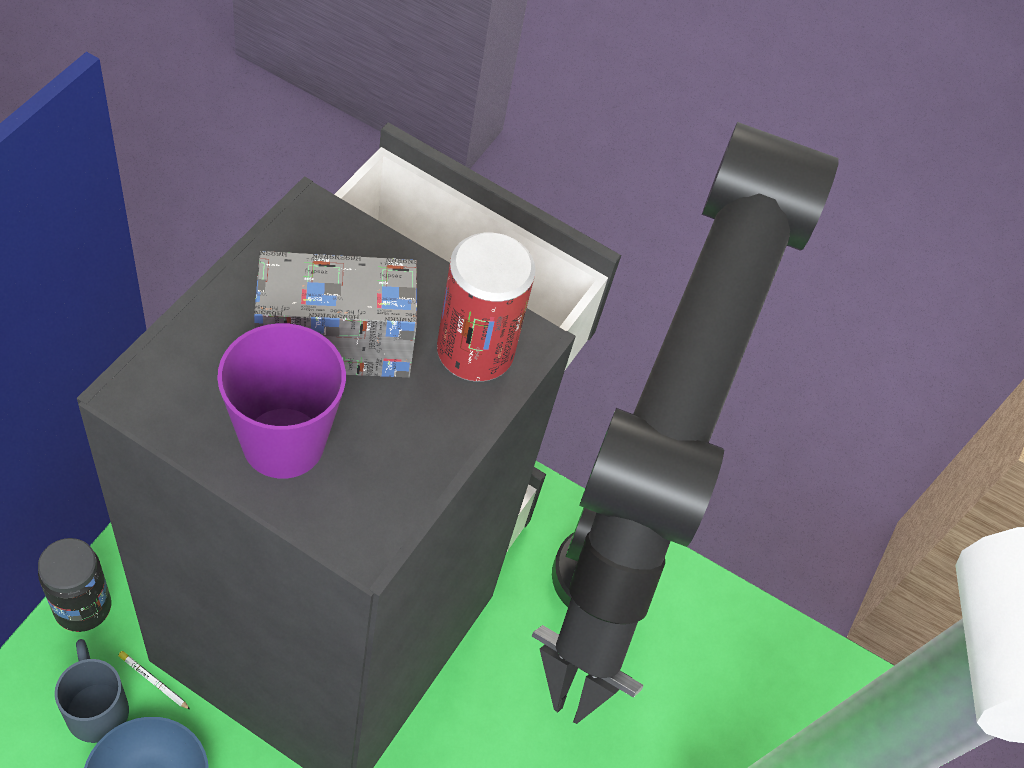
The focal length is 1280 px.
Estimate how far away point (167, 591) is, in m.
1.233
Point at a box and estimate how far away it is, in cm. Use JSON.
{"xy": [345, 305], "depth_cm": 99.1}
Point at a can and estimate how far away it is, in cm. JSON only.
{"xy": [484, 305], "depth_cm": 97.0}
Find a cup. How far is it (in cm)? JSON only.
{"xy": [282, 394], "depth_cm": 100.7}
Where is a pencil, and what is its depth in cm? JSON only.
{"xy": [153, 679], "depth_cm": 145.7}
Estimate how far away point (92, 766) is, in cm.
137.3
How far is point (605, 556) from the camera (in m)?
1.065
